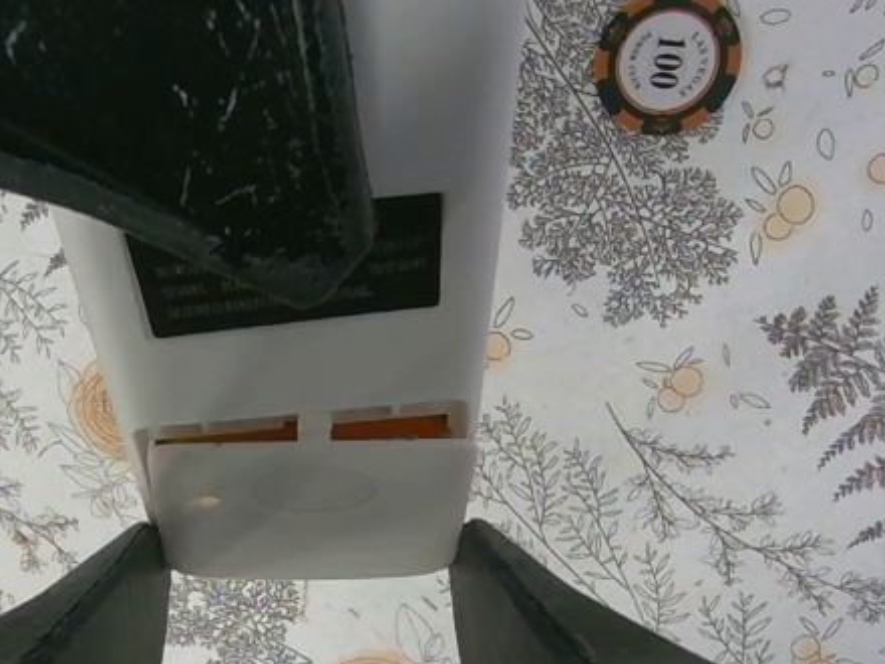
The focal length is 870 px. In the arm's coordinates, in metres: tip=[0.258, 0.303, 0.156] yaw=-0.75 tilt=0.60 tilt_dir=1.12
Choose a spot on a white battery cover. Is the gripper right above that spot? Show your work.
White battery cover: pixel (306, 510)
Where the gripper would land: (309, 535)
Offset right in the picture ≈ 0.002 m
Offset up in the picture ≈ 0.010 m
Picture right, in the arm's axes = (cos(yaw), sin(yaw)) = (cos(-0.75), sin(-0.75)) = (0.732, -0.682)
Picture up, in the arm's axes = (-sin(yaw), cos(yaw)) = (0.682, 0.732)
Move = offset right × picture right + offset up × picture up = 0.002 × (0.732, -0.682) + 0.010 × (0.682, 0.732) = (0.008, 0.006) m
Target = tip + move = (0.258, 0.303) + (0.008, 0.006) = (0.266, 0.309) m
Length of the move = √(0.008² + 0.006²) = 0.010 m
Lined up (within 0.02 m)? 0.010 < 0.02, so yes
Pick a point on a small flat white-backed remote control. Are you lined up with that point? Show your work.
Small flat white-backed remote control: pixel (429, 99)
Where the gripper would land: (309, 535)
Offset right in the picture ≈ 0.021 m
Offset up in the picture ≈ 0.067 m
Picture right, in the arm's axes = (cos(yaw), sin(yaw)) = (cos(-0.75), sin(-0.75)) = (0.732, -0.682)
Picture up, in the arm's axes = (-sin(yaw), cos(yaw)) = (0.682, 0.732)
Move = offset right × picture right + offset up × picture up = 0.021 × (0.732, -0.682) + 0.067 × (0.682, 0.732) = (0.061, 0.035) m
Target = tip + move = (0.258, 0.303) + (0.061, 0.035) = (0.319, 0.338) m
Length of the move = √(0.061² + 0.035²) = 0.070 m
Lined up (within 0.02 m)? 0.070 ≥ 0.02, so no
